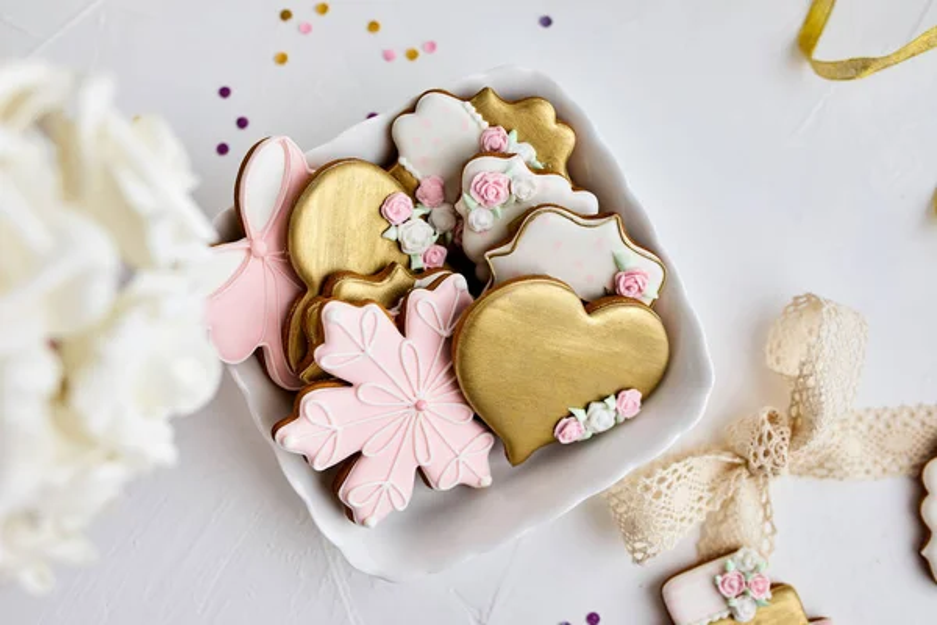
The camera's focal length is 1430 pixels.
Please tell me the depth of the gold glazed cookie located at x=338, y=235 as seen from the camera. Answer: approx. 50.5 centimeters
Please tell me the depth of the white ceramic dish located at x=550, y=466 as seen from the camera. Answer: approx. 52.5 centimeters
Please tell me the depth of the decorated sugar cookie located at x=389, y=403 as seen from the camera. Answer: approx. 50.6 centimeters
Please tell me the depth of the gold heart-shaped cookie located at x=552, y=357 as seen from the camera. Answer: approx. 50.5 centimeters
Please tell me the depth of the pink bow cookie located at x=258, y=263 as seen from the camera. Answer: approx. 50.4 centimeters
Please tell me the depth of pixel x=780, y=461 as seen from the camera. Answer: approx. 53.6 centimeters
